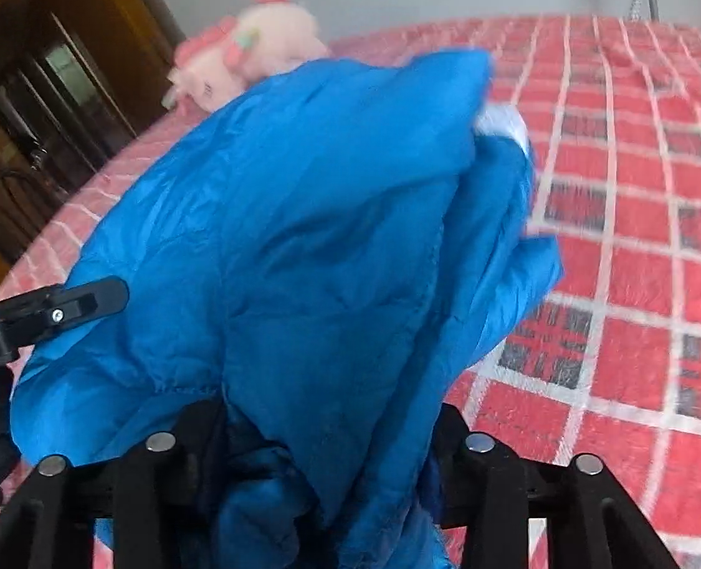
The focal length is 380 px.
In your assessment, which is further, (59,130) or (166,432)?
(59,130)

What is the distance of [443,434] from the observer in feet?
0.29

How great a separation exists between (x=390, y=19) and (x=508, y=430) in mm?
1255

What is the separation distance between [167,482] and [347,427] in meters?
0.05

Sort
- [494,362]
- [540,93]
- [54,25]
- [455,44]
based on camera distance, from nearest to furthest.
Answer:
[494,362], [540,93], [455,44], [54,25]

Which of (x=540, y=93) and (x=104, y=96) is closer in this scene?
(x=540, y=93)

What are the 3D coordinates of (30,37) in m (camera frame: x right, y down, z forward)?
(-2.940, -2.310, 2.029)

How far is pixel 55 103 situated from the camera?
9.133 ft

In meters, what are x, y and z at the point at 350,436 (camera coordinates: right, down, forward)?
(0.000, 0.039, 0.092)

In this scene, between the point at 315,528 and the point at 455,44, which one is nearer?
the point at 315,528

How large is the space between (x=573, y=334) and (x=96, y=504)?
197 mm

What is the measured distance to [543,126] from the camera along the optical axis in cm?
27.2

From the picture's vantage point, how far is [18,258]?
1.20m

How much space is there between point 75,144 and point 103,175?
3969 millimetres

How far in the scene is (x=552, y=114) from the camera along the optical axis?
0.915 feet

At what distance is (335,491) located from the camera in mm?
85

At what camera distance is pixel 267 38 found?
1.824ft

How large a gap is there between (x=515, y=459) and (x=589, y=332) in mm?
122

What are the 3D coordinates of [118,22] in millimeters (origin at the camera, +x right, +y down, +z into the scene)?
(-1167, -1351, 1348)

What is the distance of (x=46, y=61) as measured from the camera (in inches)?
91.50

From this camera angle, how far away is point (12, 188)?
1121 mm

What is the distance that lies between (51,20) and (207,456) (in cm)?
360.4

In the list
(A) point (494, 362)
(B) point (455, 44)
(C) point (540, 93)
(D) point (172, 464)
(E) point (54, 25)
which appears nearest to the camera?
(D) point (172, 464)
